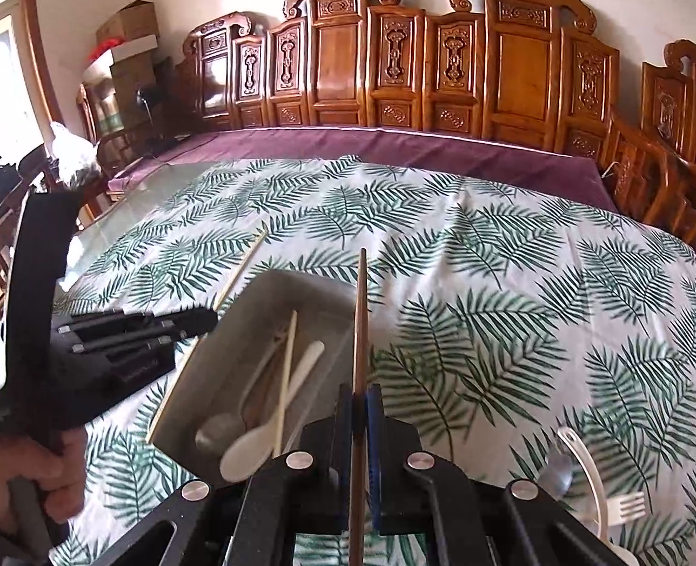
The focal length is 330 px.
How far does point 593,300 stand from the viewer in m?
0.321

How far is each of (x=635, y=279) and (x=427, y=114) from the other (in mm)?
966

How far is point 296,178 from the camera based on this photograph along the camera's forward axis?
620 millimetres

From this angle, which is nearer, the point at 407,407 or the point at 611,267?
the point at 407,407

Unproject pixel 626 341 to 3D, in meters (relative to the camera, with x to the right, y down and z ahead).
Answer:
(0.311, 0.057, 0.272)

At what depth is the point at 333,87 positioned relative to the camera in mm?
1182

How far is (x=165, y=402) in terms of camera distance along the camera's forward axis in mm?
231

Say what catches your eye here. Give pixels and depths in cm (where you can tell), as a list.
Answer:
- brown chopstick [360,317]
- tray [252,294]: 32.4 cm

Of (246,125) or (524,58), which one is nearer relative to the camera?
(524,58)

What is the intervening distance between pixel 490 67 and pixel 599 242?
846 millimetres

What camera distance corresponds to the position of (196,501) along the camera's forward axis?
0.194ft

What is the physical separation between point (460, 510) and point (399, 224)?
1.403 ft

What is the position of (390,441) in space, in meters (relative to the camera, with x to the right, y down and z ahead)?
(0.012, 0.044, 0.085)

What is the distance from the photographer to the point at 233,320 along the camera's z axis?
0.997 ft

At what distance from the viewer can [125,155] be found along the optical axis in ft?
4.462

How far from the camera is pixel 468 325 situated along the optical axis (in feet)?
1.042

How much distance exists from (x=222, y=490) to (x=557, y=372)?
0.305 metres

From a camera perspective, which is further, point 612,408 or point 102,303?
point 102,303
